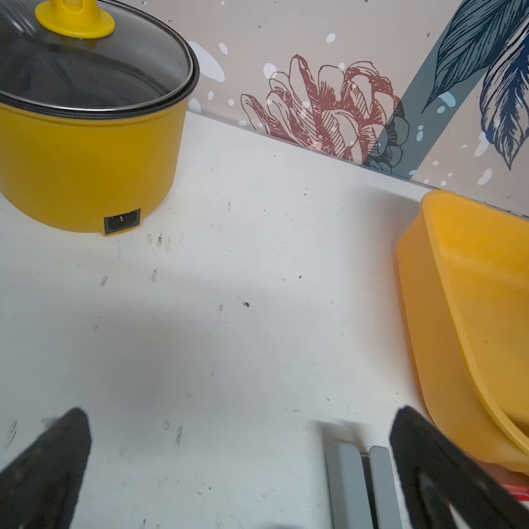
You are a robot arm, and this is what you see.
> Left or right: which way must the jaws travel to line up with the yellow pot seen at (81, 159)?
Pretty sure it's left.
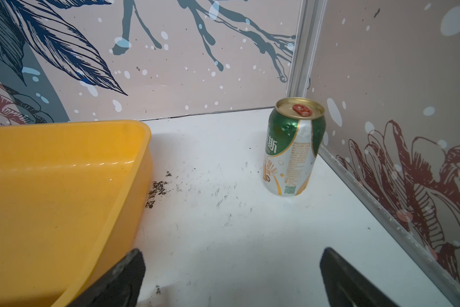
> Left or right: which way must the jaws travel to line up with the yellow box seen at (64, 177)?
Pretty sure it's left.
